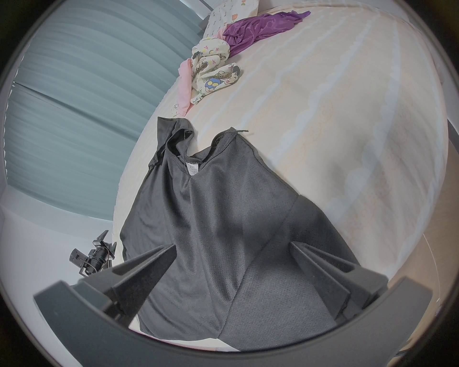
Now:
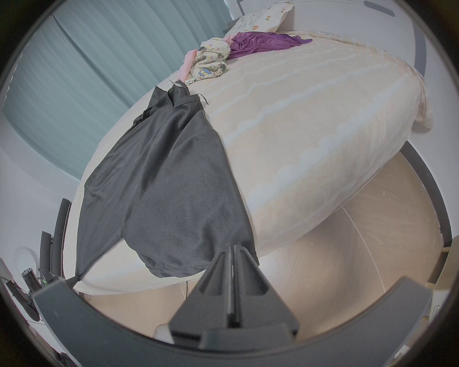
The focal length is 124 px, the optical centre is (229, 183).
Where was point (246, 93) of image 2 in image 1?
[311, 108]
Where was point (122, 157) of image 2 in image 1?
[154, 219]
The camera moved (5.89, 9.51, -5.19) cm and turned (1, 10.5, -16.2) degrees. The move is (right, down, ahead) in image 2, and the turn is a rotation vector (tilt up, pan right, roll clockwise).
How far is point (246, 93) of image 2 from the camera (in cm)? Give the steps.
In image 1: (311, 108)
Lens distortion: too large to triangulate
Depth by eye ~ 17.6 cm
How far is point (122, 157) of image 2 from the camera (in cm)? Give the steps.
In image 1: (154, 219)
Lens distortion: too large to triangulate
Depth by eye ~ 25.9 cm
